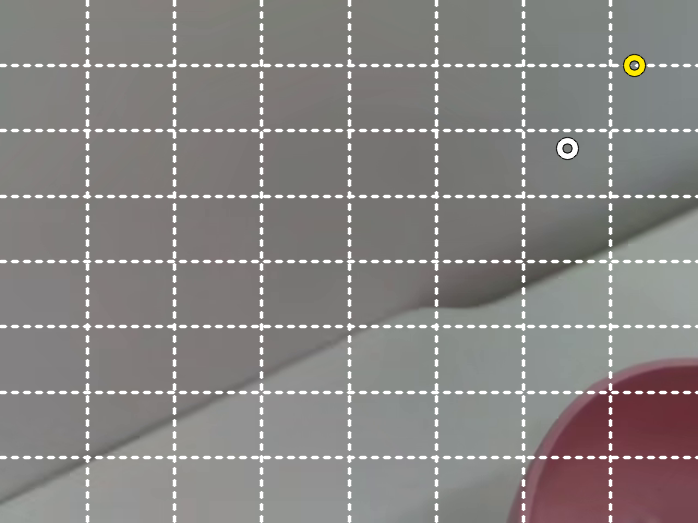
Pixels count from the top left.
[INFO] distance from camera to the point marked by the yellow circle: 327 mm.
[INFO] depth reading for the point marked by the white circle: 353 mm.
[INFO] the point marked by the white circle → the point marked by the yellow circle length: 50 mm.
